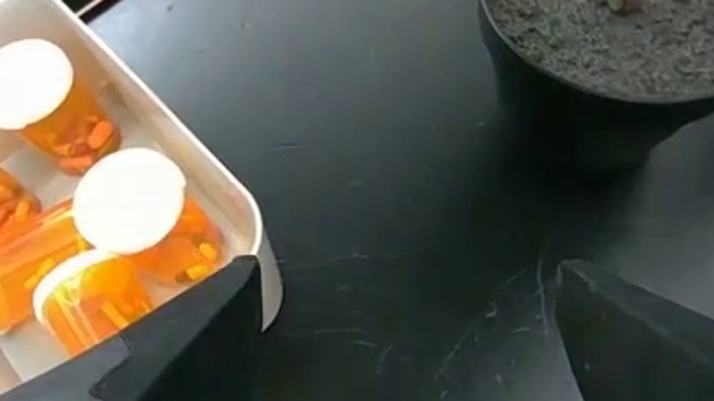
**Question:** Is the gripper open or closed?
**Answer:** The gripper is open.

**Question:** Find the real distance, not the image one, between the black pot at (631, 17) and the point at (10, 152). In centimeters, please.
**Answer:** About 32.4 centimeters

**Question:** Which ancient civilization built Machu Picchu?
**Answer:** The Inca built Machu Picchu.

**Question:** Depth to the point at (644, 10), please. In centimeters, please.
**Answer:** About 24.3 centimeters

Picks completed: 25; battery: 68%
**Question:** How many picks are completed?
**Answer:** 25 picks

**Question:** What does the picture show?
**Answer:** A gripper's two dark fingers reach over a scuffed black surface, with a pale tray of orange, white-capped pill bottles on the left and a dark pot of soil at the upper right.

